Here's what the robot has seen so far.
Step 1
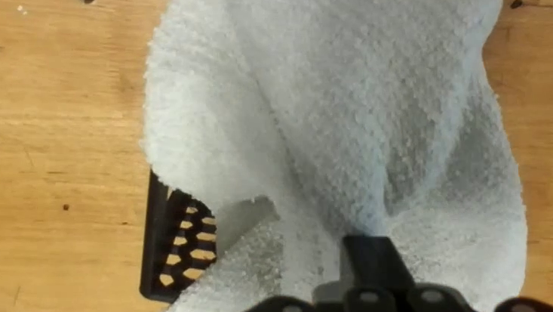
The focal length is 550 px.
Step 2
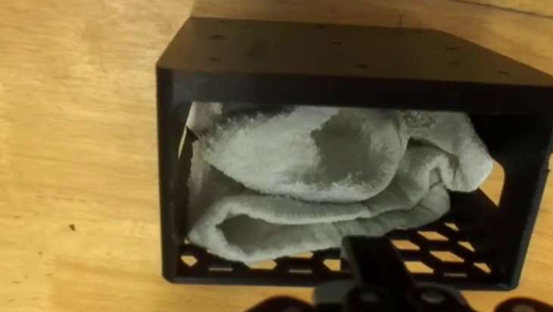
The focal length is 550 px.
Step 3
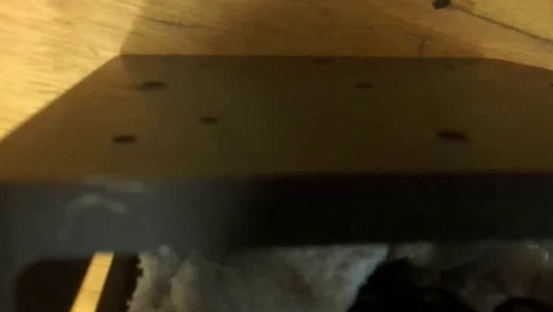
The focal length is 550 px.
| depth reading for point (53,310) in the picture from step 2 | 35 centimeters |
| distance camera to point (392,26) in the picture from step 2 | 31 centimeters |
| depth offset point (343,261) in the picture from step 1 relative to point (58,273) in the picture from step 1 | -22 centimeters |
